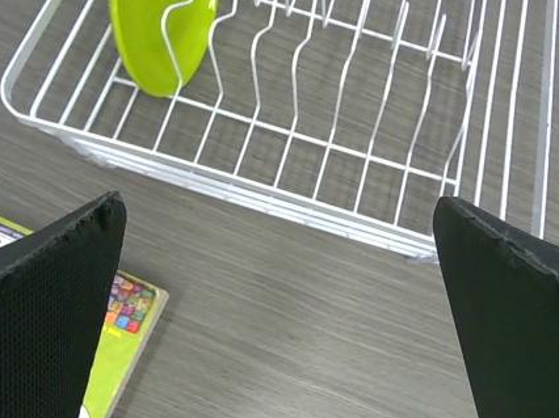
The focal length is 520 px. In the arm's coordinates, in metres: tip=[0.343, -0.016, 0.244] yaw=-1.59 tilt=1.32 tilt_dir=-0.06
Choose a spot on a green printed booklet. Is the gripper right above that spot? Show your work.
Green printed booklet: at (135, 302)
Going straight down, the gripper lands at: (238, 311)
Offset right in the picture ≈ -0.066 m
Offset up in the picture ≈ 0.001 m
Picture right, in the arm's axes = (cos(yaw), sin(yaw)) = (cos(-1.59), sin(-1.59)) = (-0.019, -1.000)
Picture up, in the arm's axes = (-sin(yaw), cos(yaw)) = (1.000, -0.019)
Move = offset right · picture right + offset up · picture up = -0.066 · (-0.019, -1.000) + 0.001 · (1.000, -0.019) = (0.002, 0.066) m
Goal = tip + move = (0.343, -0.016) + (0.002, 0.066) = (0.345, 0.050) m
Distance to move = √(0.002² + 0.066²) = 0.066 m
Lined up (within 0.02 m)? 0.066 ≥ 0.02, so no
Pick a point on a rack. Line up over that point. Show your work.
Rack: at (343, 104)
Going straight down, the gripper lands at: (238, 311)
Offset right in the picture ≈ 0.078 m
Offset up in the picture ≈ 0.164 m
Picture right, in the arm's axes = (cos(yaw), sin(yaw)) = (cos(-1.59), sin(-1.59)) = (-0.019, -1.000)
Picture up, in the arm's axes = (-sin(yaw), cos(yaw)) = (1.000, -0.019)
Move = offset right · picture right + offset up · picture up = 0.078 · (-0.019, -1.000) + 0.164 · (1.000, -0.019) = (0.163, -0.081) m
Goal = tip + move = (0.343, -0.016) + (0.163, -0.081) = (0.506, -0.097) m
Distance to move = √(0.163² + (-0.081)²) = 0.182 m
Already lined up (within 0.02 m)? 0.182 ≥ 0.02, so no
